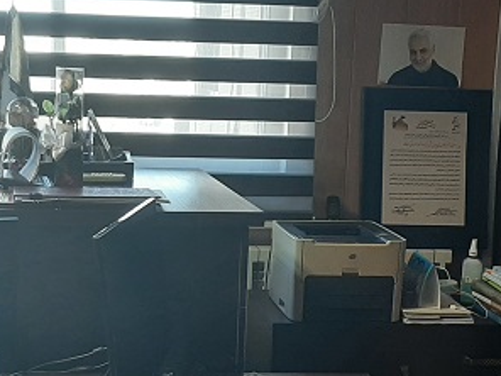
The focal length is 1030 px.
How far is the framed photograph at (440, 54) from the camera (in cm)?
354.9
